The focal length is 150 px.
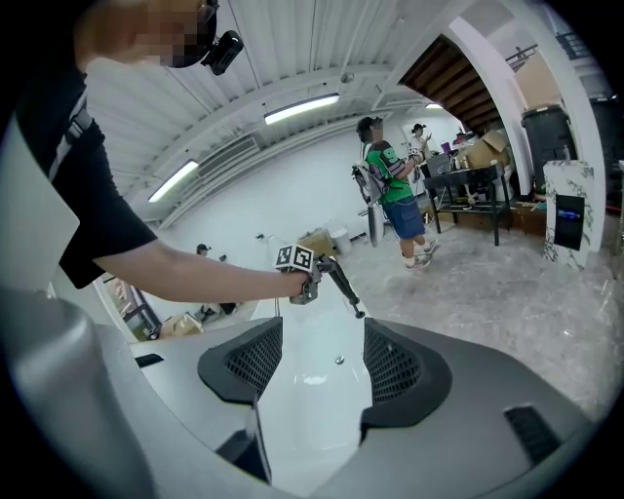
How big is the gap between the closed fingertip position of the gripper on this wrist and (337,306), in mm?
893

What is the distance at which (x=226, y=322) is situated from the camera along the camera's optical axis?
93.08 inches

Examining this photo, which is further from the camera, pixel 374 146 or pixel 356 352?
pixel 374 146

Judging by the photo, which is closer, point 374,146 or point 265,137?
point 374,146

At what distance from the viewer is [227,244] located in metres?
3.157

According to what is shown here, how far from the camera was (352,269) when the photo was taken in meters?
2.240

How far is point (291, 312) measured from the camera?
121.0 cm

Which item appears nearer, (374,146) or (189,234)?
(374,146)

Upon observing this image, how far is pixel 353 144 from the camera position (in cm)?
299.3

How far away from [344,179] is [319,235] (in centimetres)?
150.2

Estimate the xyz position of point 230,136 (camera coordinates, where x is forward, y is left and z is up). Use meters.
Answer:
(1.950, 1.553, 1.935)

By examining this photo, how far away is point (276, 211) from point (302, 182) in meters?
0.858

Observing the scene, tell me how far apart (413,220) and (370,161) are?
2.155 ft

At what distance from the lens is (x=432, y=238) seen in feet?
6.276

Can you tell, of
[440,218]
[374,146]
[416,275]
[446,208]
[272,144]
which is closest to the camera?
[374,146]

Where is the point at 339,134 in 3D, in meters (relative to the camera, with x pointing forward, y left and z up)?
(2.908, -0.448, 2.672)

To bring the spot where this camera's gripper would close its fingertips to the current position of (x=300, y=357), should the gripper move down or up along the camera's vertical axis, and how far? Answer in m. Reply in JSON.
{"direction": "down", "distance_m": 0.770}

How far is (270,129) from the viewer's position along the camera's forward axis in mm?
2334

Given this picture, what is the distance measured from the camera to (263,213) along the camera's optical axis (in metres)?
3.131

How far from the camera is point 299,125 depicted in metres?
2.592

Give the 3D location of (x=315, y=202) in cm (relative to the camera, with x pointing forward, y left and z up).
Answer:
(321.5, 11.2, 104.3)

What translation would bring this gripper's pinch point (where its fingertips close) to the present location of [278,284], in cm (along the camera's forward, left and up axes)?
(21.8, 8.9, -2.8)

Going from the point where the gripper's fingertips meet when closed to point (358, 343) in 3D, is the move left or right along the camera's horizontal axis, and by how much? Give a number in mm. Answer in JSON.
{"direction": "right", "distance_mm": 237}

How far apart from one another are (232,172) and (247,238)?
1.470 m

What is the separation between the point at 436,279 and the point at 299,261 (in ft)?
4.873

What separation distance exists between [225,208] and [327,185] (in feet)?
7.804

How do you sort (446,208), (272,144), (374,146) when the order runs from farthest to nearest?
(272,144) > (446,208) > (374,146)
